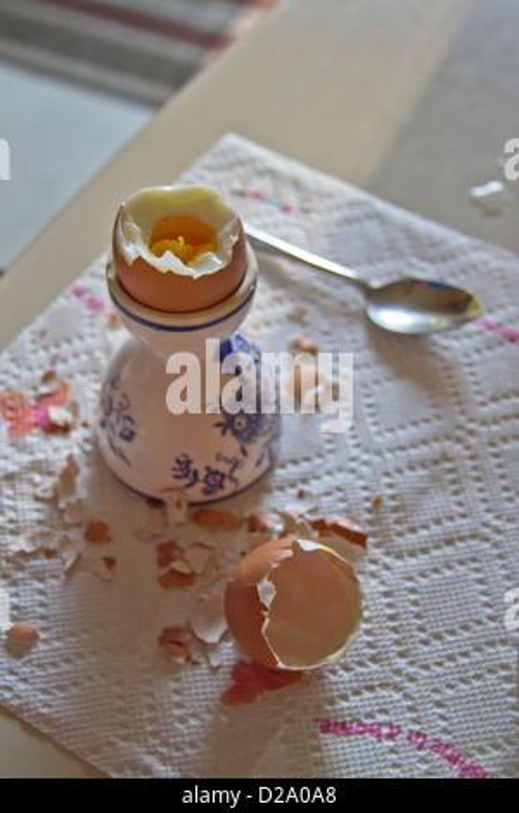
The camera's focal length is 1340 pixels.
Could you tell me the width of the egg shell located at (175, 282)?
1.5 inches
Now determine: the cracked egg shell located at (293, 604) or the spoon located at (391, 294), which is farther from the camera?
the spoon
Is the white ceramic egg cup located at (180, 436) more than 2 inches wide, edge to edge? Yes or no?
yes
